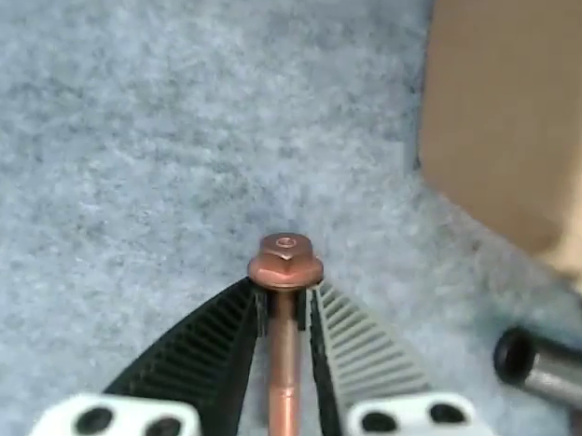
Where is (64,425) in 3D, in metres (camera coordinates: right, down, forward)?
(-0.037, 0.034, 0.069)

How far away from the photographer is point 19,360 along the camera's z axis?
0.140 meters

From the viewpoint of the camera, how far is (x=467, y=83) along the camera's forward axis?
3.09 inches

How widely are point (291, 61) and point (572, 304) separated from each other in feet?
0.360

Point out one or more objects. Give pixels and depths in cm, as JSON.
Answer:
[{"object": "bolt", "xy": [284, 266], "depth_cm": 11.0}]

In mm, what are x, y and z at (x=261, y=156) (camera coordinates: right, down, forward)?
(-8, -17, 116)

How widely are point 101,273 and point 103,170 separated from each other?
0.106 ft

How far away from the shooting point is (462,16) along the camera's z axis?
0.082m

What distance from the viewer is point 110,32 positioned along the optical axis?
107mm

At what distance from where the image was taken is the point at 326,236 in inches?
4.82

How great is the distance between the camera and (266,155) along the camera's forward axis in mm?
116

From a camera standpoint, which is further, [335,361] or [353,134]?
[353,134]

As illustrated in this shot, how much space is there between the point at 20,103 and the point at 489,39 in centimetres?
11.4

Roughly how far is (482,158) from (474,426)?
0.045m

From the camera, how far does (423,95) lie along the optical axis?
0.352ft

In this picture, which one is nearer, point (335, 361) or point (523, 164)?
point (523, 164)

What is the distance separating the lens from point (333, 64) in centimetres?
10.8

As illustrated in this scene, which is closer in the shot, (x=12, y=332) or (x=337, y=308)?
(x=337, y=308)
